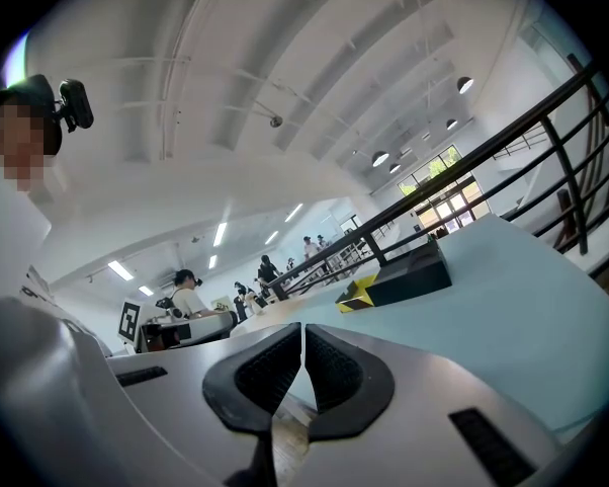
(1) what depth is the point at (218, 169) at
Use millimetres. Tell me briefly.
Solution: Seen from the camera, the point at (218, 169) lies at a depth of 2283 mm.
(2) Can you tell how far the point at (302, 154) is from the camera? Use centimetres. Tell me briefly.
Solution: Looking through the camera, the point at (302, 154) is about 419.0 cm away.
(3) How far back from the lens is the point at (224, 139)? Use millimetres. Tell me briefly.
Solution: The distance between the lens and the point at (224, 139) is 2349 mm.
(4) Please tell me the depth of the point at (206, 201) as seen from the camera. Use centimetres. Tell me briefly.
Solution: The distance from the camera to the point at (206, 201) is 197.3 cm.
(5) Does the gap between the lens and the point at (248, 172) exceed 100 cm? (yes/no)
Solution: yes
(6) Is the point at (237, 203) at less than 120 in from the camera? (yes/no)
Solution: yes
